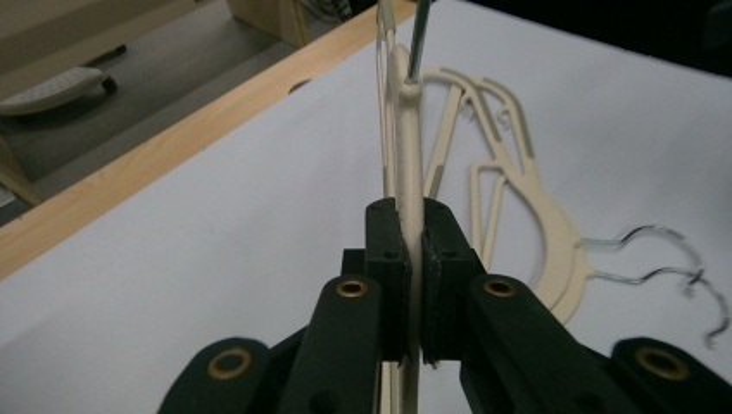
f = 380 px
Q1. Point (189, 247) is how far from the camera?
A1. around 30.9 centimeters

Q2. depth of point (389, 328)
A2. around 8.2 centimeters

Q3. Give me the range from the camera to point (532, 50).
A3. around 42.2 centimeters

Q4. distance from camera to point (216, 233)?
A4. around 31.5 centimeters

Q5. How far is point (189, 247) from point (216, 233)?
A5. around 2.4 centimeters

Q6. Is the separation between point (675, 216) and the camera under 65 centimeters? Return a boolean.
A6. true

